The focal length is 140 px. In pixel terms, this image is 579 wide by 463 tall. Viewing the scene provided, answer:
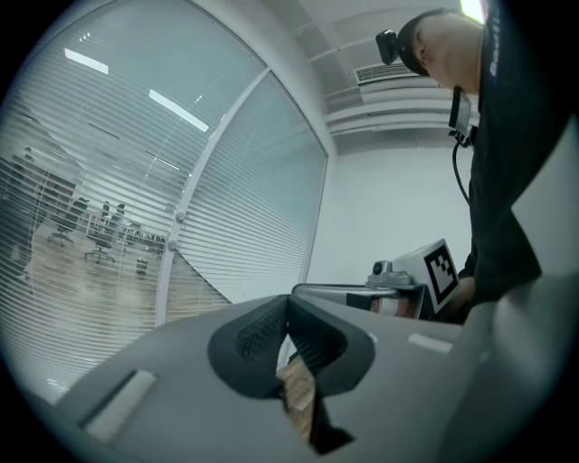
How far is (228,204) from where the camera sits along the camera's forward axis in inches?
19.17

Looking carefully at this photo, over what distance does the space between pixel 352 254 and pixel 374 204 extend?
408mm

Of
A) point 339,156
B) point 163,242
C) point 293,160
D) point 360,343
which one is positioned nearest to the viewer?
point 360,343

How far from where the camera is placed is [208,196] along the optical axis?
0.423 metres

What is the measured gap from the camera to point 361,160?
1083 millimetres

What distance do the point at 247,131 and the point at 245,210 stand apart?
0.353 m

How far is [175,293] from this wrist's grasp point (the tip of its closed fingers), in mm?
470

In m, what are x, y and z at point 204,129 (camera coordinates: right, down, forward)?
(-0.302, -0.354, 0.370)

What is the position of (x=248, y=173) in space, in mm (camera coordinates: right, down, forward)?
(-175, -241, 540)

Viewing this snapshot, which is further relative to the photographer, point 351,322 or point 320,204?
point 320,204

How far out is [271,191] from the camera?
2.132 feet

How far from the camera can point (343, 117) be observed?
113.0cm

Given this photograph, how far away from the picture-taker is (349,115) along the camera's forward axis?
109.9 centimetres

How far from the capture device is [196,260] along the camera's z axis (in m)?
0.402

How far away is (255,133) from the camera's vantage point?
1.776ft

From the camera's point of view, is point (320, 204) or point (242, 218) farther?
point (320, 204)

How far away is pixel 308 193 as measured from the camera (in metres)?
0.898

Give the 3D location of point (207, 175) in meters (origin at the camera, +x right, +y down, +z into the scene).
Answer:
(-0.282, -0.186, 0.411)

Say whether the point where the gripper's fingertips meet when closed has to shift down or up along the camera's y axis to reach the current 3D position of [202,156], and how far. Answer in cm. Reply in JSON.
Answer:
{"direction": "up", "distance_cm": 30.2}

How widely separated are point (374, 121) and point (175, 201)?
5.844 ft

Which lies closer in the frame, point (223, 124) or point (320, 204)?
point (223, 124)

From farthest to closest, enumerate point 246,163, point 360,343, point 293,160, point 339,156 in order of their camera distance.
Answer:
point 339,156
point 293,160
point 246,163
point 360,343

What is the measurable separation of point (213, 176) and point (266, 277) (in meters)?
0.499

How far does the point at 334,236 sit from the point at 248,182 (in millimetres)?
700

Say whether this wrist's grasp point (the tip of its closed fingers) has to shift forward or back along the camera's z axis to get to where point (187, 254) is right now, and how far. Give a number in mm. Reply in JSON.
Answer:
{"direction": "forward", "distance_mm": 269}

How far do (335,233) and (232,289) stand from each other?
762 millimetres

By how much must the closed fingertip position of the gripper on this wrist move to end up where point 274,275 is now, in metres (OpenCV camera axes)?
(-0.087, 0.184, 0.578)
